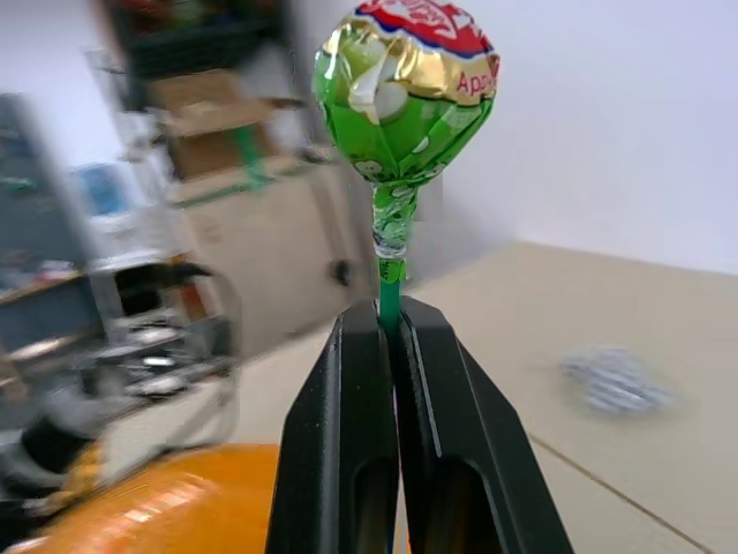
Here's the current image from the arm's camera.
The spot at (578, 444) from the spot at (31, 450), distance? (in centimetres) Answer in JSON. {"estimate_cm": 45.8}
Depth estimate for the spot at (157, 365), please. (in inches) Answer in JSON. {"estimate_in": 12.8}
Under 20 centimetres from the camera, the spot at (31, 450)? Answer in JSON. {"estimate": false}
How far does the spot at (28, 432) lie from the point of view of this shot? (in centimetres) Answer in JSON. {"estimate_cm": 39.0}
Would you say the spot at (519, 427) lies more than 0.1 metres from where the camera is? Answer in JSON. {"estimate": false}
